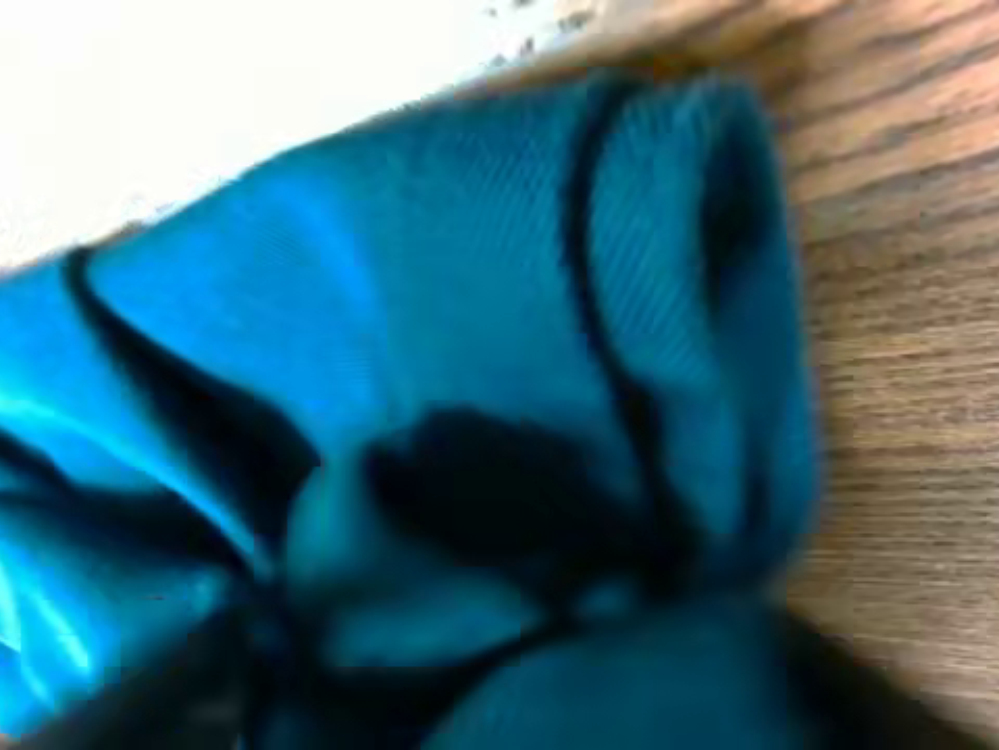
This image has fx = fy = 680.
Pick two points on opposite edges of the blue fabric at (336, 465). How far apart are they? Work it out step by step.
Actual size ≈ 6.9 cm
Opposite edges: (336, 136), (336, 669)
Apparent size = 669 - 136 = 533 px
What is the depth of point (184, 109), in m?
0.098
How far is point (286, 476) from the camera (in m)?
0.118
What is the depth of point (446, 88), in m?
0.078
